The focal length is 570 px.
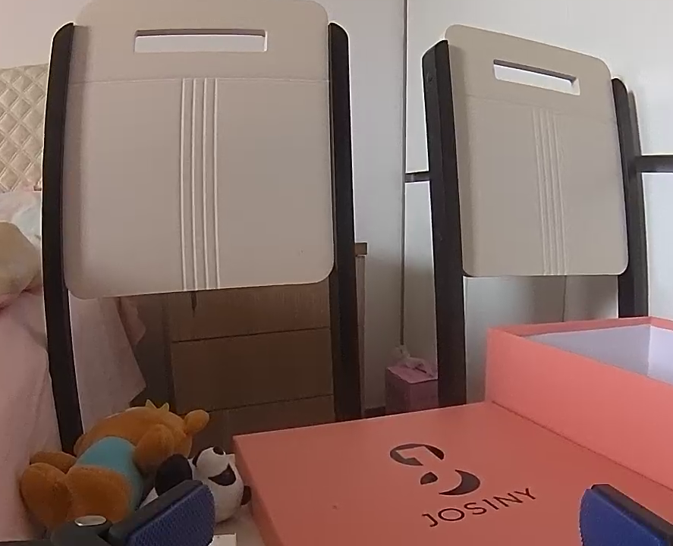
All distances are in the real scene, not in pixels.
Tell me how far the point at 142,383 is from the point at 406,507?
29.99 inches

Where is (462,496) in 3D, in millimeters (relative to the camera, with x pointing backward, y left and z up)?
(-397, -93, -167)

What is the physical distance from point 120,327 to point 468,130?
0.728 meters

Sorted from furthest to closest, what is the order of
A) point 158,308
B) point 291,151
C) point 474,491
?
point 158,308
point 291,151
point 474,491

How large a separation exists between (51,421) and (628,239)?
0.771 metres

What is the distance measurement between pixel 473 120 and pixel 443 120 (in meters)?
0.043

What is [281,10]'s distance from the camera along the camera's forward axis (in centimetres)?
60.2

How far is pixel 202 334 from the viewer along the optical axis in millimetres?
1017

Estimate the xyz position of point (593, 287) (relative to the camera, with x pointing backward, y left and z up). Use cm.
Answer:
(-86.9, -42.0, -1.6)

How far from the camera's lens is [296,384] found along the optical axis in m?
1.105

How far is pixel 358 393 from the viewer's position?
61.5cm

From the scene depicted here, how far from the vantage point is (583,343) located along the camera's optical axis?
69.2 cm

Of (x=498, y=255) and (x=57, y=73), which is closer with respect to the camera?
(x=57, y=73)

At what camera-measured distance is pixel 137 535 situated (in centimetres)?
9.6

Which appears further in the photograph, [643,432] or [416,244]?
[416,244]

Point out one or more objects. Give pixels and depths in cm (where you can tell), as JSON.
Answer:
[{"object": "small panda plush", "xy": [215, 472]}, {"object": "brown plush bear", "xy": [115, 462], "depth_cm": 39.0}, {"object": "open salmon shoebox", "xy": [668, 401], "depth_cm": 38.2}]

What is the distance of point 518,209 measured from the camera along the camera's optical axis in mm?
687

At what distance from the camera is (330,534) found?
35.0 centimetres
